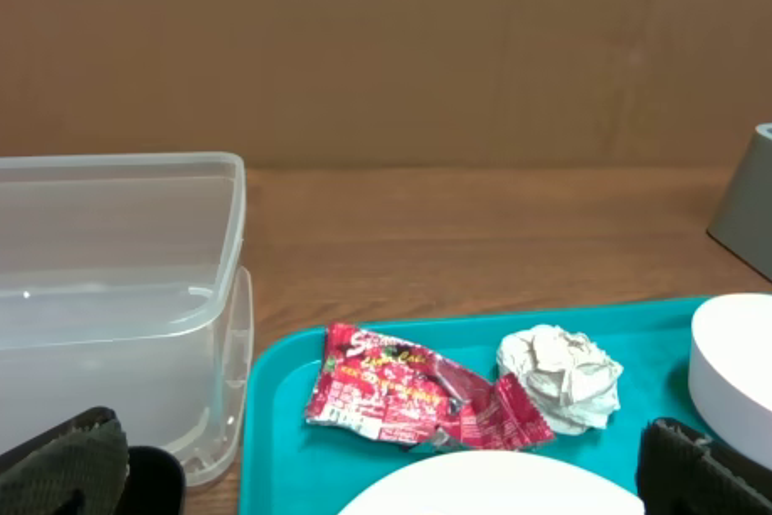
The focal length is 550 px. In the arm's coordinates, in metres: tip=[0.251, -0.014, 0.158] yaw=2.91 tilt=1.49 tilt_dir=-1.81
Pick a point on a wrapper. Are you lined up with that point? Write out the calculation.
Wrapper: at (416, 394)
Where the gripper would land if lowered straight down: below the picture
Gap right in the picture ≈ 0.025 m
Gap up in the picture ≈ 0.155 m
Picture right, in the arm's axes = (cos(yaw), sin(yaw)) = (cos(2.91), sin(2.91)) = (-0.973, 0.230)
Picture up, in the arm's axes = (-sin(yaw), cos(yaw)) = (-0.230, -0.973)
Move = gap right × picture right + gap up × picture up = 0.025 × (-0.973, 0.230) + 0.155 × (-0.230, -0.973) = (-0.060, -0.145) m
Target = tip + move = (0.251, -0.014) + (-0.060, -0.145) = (0.191, -0.159) m
Length of the move = √((-0.060)² + (-0.145)²) = 0.157 m
Lined up (within 0.02 m)? 0.157 ≥ 0.02, so no
